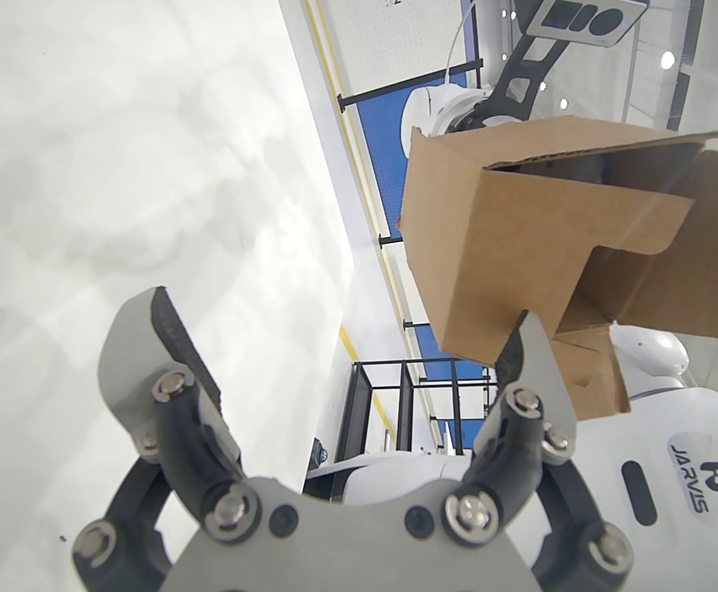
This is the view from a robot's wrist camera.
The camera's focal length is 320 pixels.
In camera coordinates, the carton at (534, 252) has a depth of 0.109 m.
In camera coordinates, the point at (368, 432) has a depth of 2.533 m.
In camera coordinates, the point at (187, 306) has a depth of 0.256 m.
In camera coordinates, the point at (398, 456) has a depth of 0.607 m.
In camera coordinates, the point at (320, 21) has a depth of 2.352 m.
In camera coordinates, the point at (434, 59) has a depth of 2.383 m.
